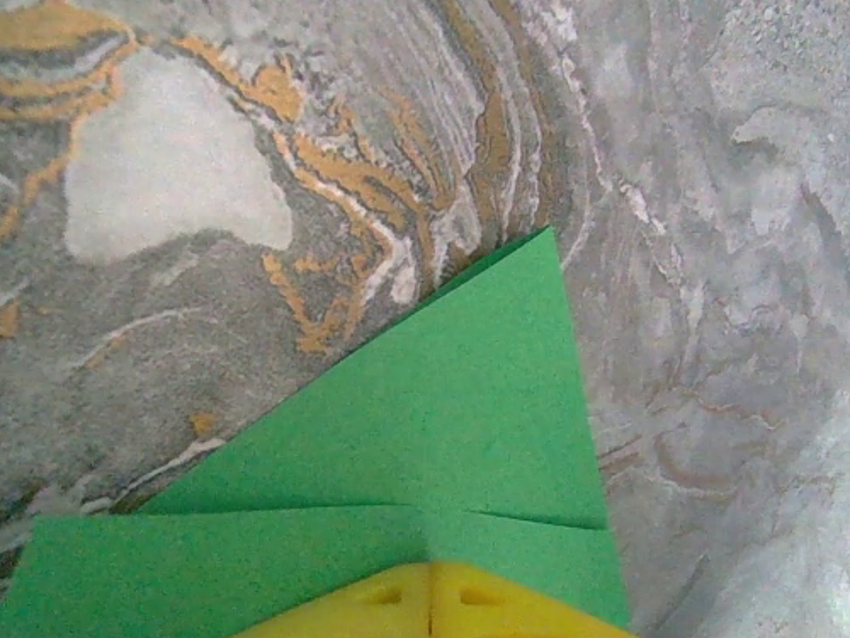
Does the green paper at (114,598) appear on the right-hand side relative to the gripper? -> no
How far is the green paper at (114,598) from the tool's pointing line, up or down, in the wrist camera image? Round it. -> 3 cm up
